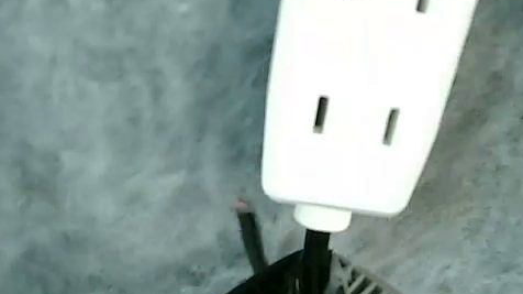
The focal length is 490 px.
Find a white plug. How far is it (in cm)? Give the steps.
Position in the image: (379, 2)
Edges: (271, 61), (449, 88)
Apparent size = sqrt((449 - 271)^2 + (88 - 61)^2) = 180 px
True size ≈ 3.2 cm
Distance = focal length * true size / apparent size = 490 * 3.2 / 180 = 8.7 cm
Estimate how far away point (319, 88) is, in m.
0.086
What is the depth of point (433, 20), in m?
0.083
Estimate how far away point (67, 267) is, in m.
0.128
